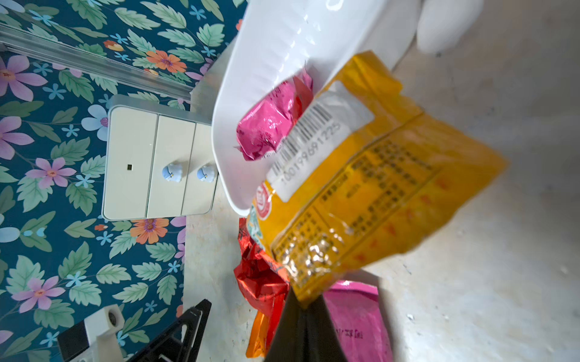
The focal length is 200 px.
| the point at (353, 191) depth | 65 millimetres |
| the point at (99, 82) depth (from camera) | 527 millimetres |
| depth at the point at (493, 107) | 123 millimetres |
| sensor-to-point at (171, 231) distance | 622 millimetres |
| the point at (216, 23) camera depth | 407 millimetres |
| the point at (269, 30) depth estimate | 227 millimetres |
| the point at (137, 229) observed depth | 566 millimetres |
